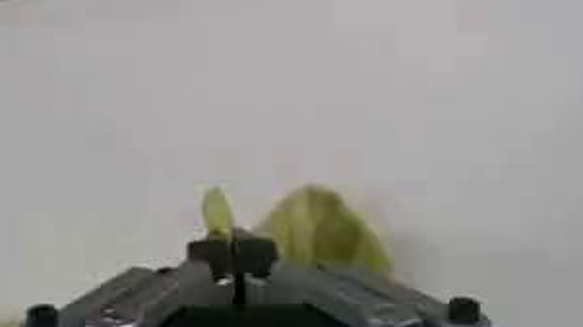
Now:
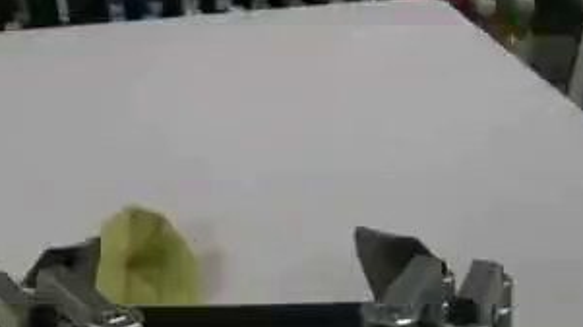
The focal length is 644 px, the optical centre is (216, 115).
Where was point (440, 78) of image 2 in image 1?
[541, 22]
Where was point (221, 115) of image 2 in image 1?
[281, 81]
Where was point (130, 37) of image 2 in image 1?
out of view
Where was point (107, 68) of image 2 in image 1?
[144, 32]
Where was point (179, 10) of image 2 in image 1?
out of view
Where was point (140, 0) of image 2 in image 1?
out of view
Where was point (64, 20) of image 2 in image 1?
out of view
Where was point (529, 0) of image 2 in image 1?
out of view
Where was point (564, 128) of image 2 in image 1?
out of view
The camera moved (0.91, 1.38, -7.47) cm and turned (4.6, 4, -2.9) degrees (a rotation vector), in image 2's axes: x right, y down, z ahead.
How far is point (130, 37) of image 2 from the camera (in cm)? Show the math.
Same point in image 1: out of view, so can't triangulate
Estimated depth ≈ 63.4 cm
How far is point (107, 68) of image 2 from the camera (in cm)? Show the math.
Same point in image 1: (144, 32)
Lens distortion: small
With the camera's turn undone = (144, 32) rotated by (-4.6, -4, 2.9) degrees = (102, 79)
Shift in y = 79 - 68 = 11 px
Pixels from centre = 79 - 115 = -36 px
Depth = (focal length * move down - pixels from centre * move ahead) / shift = (644 * 1.38 - (-36) * (-7.47)) / 11 = (888.72 - 268.92) / 11 = 619.8 / 11 = 56.3 cm
